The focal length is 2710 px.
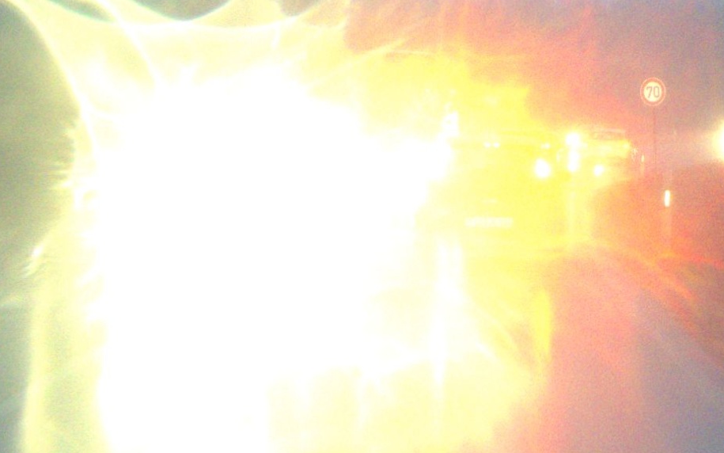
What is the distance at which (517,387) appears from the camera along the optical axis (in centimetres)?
2869

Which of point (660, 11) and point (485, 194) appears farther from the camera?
point (660, 11)

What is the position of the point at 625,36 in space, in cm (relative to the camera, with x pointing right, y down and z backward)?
(711, -508, -7297)

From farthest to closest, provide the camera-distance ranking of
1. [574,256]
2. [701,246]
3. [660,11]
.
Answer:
1. [660,11]
2. [701,246]
3. [574,256]

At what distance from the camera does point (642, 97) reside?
7306 centimetres

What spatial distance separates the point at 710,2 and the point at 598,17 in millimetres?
3062

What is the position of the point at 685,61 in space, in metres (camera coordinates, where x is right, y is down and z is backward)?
(8.72, -4.42, -72.77)

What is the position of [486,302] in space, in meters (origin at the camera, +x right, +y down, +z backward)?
(1.31, 0.81, -28.74)

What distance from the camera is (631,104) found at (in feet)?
240

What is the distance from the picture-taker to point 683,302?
7316cm

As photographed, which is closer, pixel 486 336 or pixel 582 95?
pixel 486 336

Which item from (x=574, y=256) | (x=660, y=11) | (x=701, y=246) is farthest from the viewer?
(x=660, y=11)

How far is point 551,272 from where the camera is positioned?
28.6m

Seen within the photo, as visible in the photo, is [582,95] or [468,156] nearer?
[468,156]

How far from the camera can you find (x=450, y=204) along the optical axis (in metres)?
28.6

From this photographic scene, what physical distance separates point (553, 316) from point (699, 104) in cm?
4506

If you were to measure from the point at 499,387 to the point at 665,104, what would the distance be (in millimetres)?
45097

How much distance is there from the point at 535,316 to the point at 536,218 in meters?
1.03

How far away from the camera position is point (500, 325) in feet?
94.1

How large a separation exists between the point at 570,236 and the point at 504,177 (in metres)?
0.95

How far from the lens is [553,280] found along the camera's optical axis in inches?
1125

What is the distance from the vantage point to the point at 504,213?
28.6 meters

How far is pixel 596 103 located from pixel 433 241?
45369 mm
